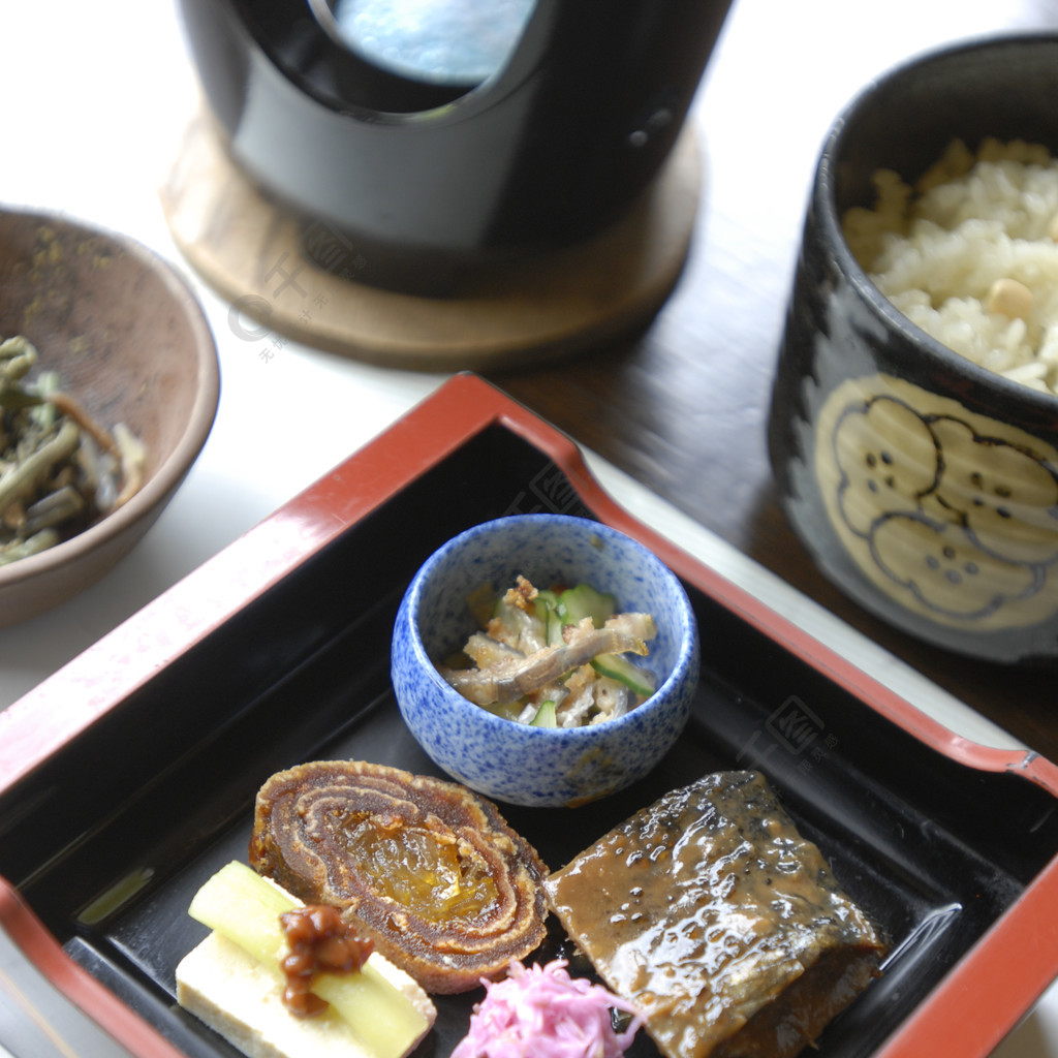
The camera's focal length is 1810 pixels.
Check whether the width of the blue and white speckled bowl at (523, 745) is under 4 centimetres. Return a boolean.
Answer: False
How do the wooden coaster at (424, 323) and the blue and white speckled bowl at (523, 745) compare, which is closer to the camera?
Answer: The blue and white speckled bowl.
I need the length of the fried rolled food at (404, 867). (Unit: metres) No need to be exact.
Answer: 0.06 metres.
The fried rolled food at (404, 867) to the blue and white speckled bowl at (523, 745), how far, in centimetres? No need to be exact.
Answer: 4 centimetres.
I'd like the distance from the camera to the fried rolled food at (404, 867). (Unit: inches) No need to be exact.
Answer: 15 inches.
